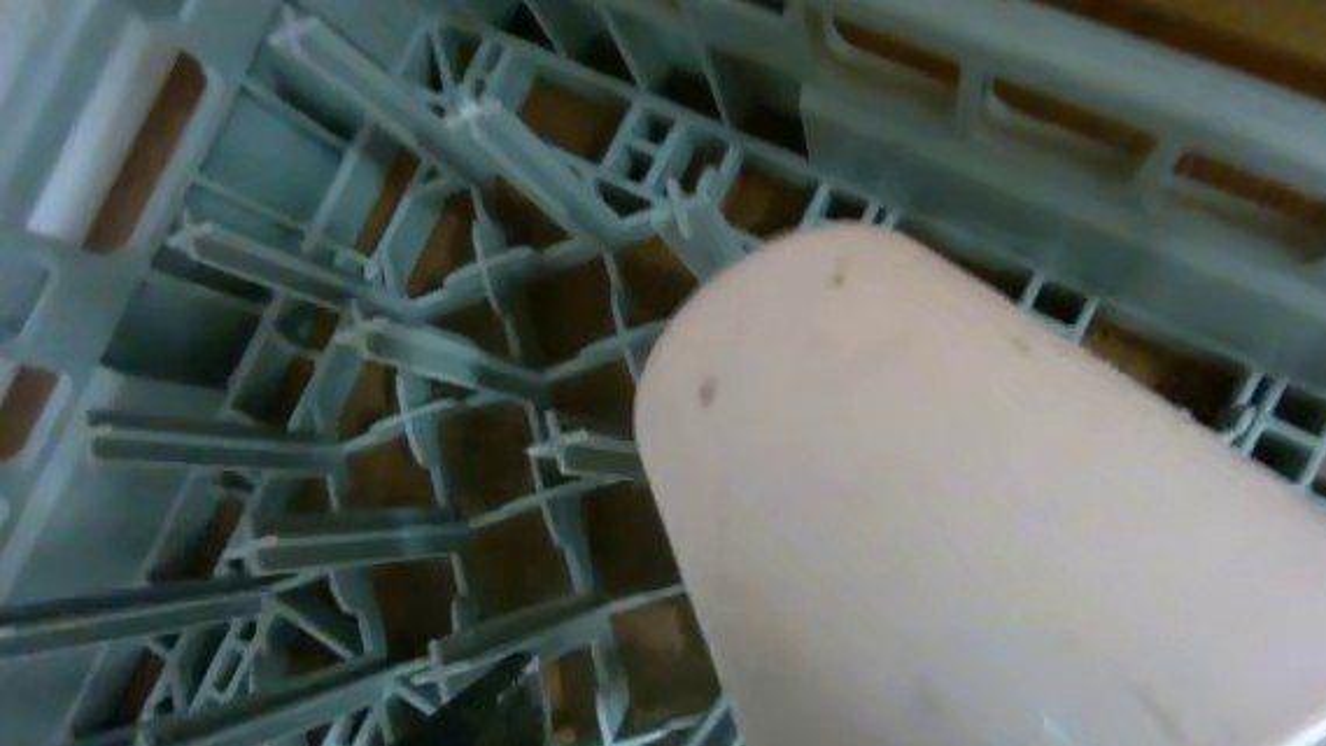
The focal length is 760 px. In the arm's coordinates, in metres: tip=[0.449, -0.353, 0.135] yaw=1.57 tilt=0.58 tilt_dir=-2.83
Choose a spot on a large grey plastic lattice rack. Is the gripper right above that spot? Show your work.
Large grey plastic lattice rack: pixel (350, 420)
Spot straight below the gripper: (827, 588)
Offset right in the picture: about -0.158 m
Offset up in the picture: about 0.051 m
Picture right, in the arm's axes = (cos(yaw), sin(yaw)) = (cos(1.57), sin(1.57)) = (0.001, 1.000)
Picture up, in the arm's axes = (-sin(yaw), cos(yaw)) = (-1.000, 0.001)
Move = offset right * picture right + offset up * picture up = -0.158 * (0.001, 1.000) + 0.051 * (-1.000, 0.001) = (-0.051, -0.158) m
Target = tip + move = (0.449, -0.353) + (-0.051, -0.158) = (0.398, -0.511) m
Length of the move = sqrt((-0.051)^2 + (-0.158)^2) = 0.166 m
Lined up (within 0.02 m)? 0.166 >= 0.02, so no
